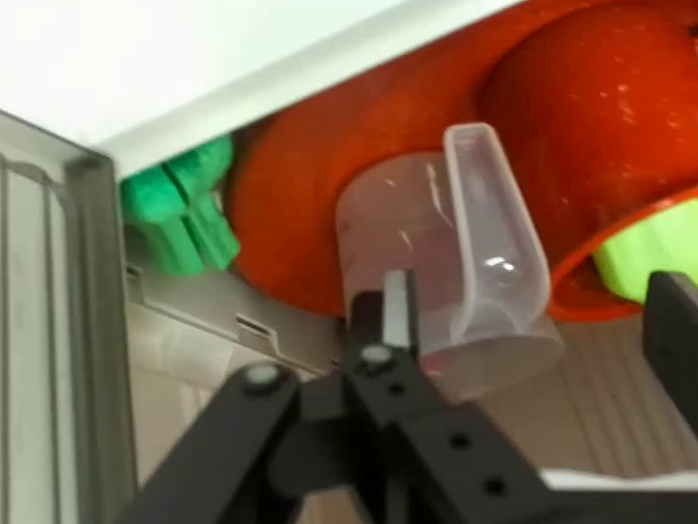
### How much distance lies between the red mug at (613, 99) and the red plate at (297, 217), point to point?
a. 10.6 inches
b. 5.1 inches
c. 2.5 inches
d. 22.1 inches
b. 5.1 inches

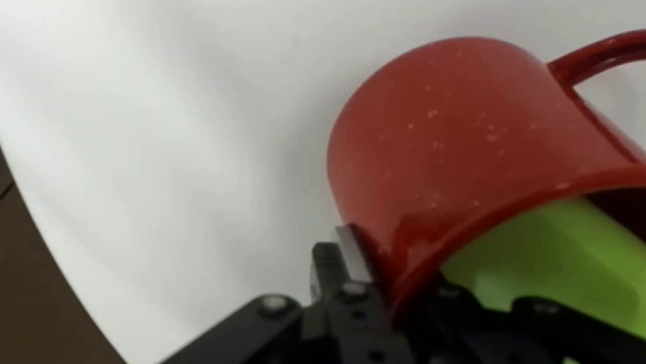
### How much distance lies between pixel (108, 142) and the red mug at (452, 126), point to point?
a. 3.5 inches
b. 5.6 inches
b. 5.6 inches

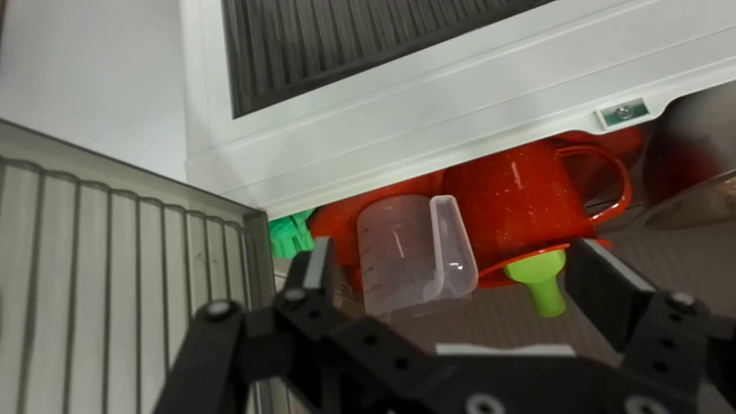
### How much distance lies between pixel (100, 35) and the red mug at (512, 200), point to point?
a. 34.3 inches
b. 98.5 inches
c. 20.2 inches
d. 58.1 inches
a. 34.3 inches

